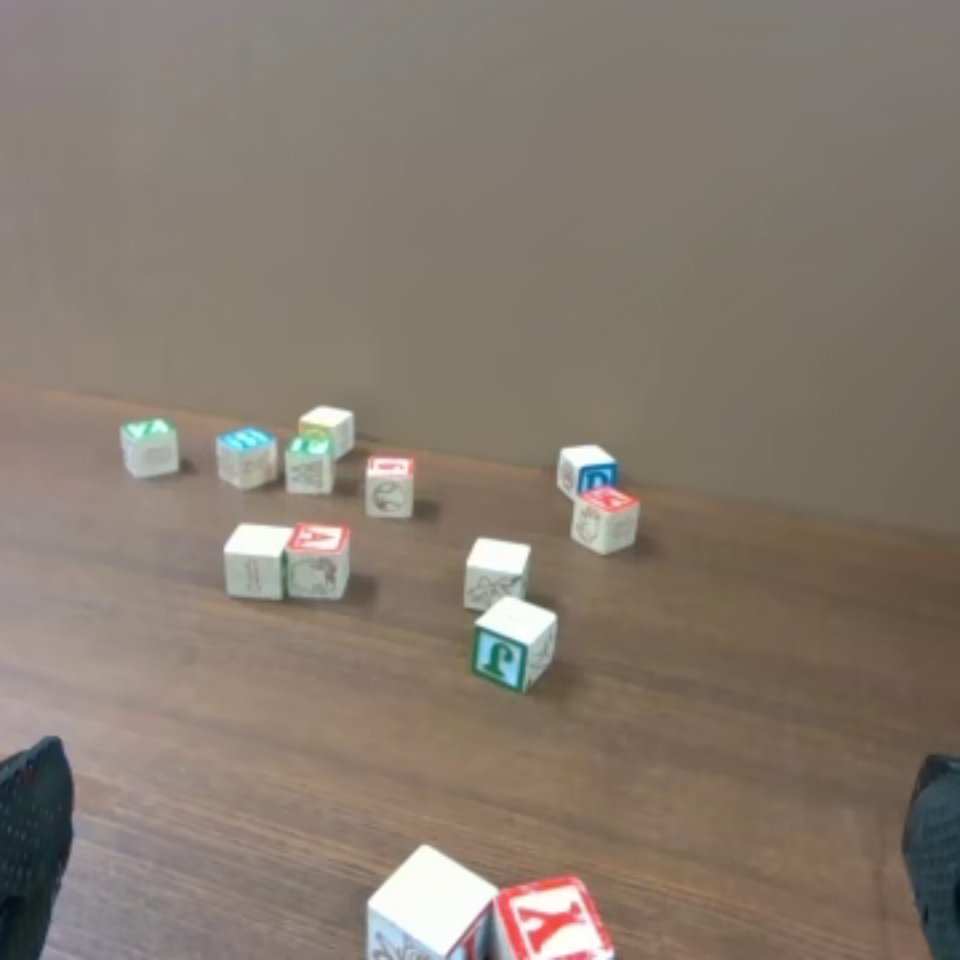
Side of the pale wooden cube seen at (260,542) with respect to the end effector: left or right?
left

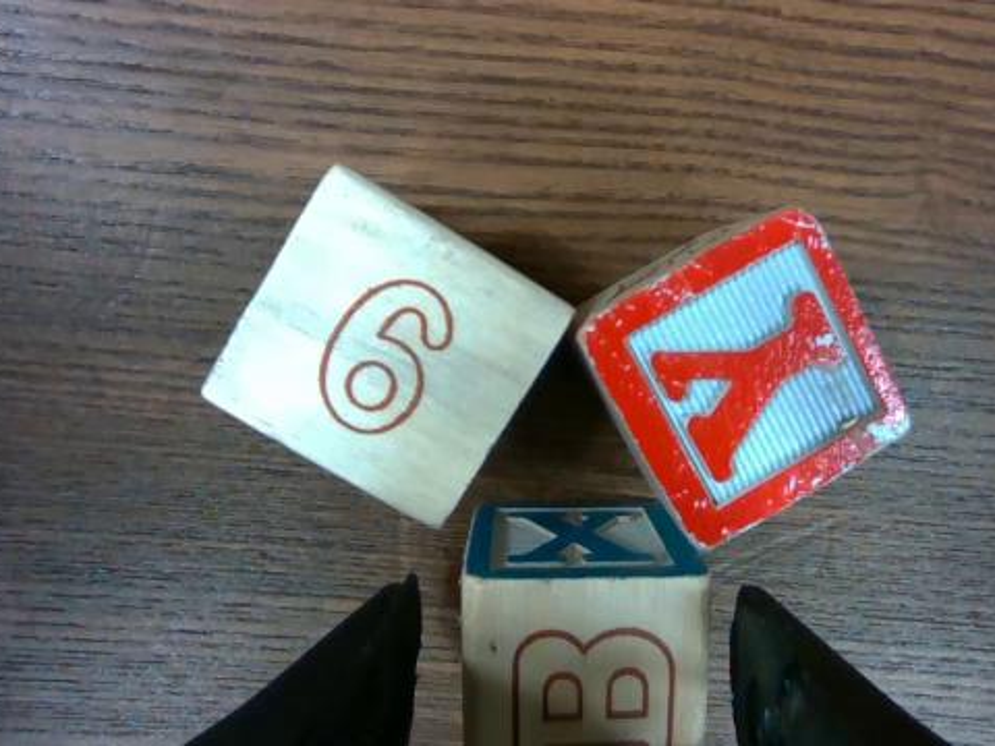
Side of the red-faced cube seen at (728,345) with respect to the end effector: left or right?
right

